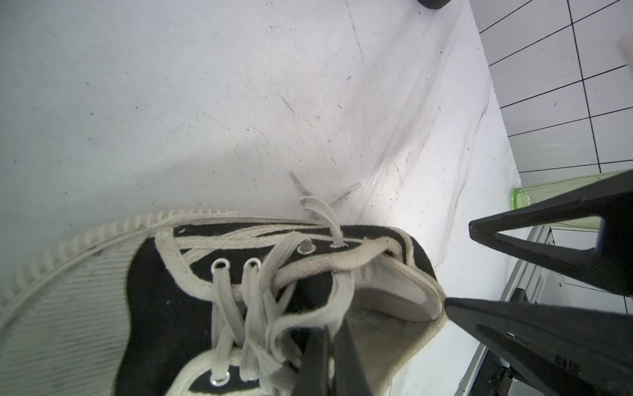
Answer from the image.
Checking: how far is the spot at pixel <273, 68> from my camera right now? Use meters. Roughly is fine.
Roughly 0.17 meters.
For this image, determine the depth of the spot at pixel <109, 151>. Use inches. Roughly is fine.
The spot at pixel <109, 151> sits about 5 inches away.
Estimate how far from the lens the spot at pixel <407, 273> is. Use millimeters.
Depth: 131 millimeters.
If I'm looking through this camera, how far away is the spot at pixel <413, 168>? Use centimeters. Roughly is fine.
Close to 26 centimeters.
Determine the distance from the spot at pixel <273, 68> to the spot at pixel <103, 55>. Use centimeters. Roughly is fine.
Around 10 centimeters, point to point.
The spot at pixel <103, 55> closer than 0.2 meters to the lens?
yes
